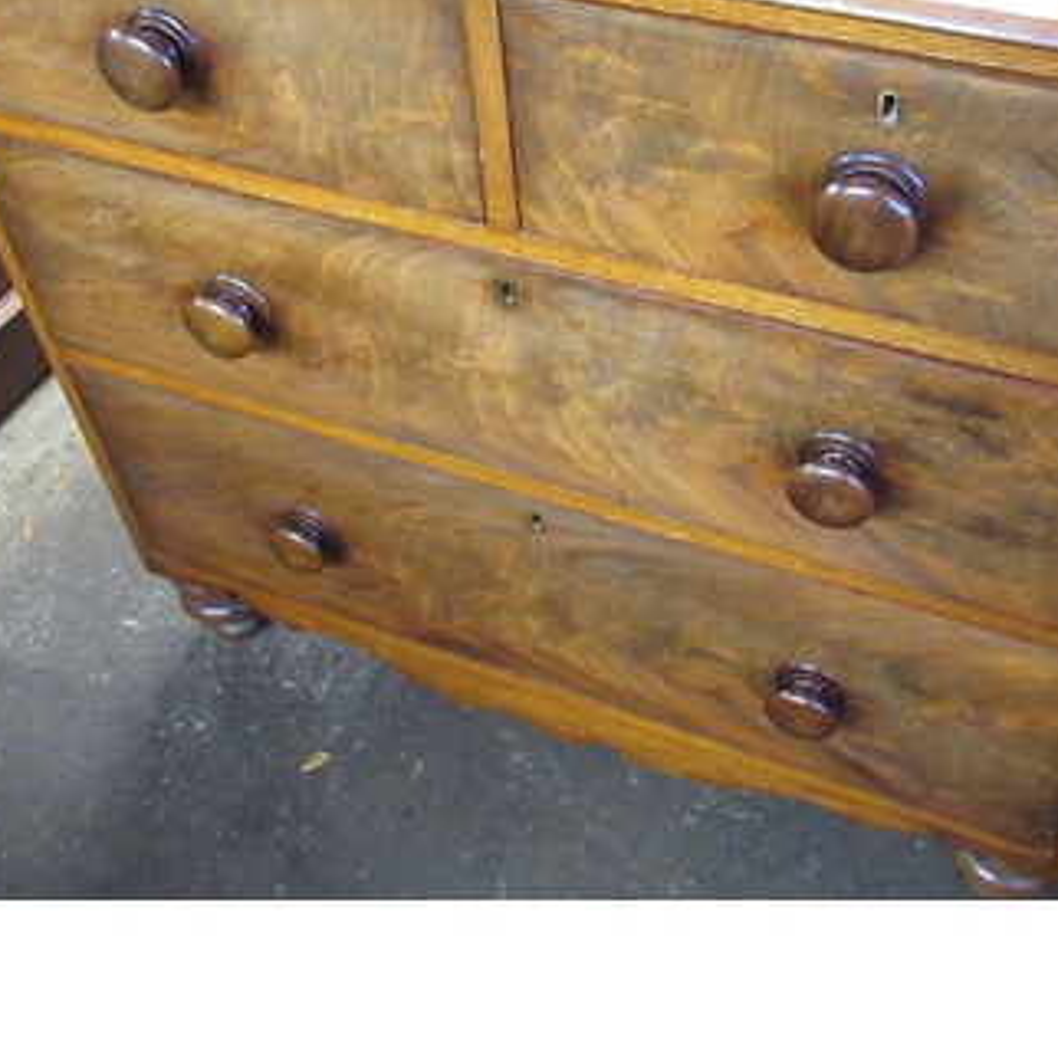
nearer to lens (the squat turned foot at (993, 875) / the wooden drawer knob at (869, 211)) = wooden drawer knob
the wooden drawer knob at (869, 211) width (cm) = 6.0
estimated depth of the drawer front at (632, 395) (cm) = 118.1
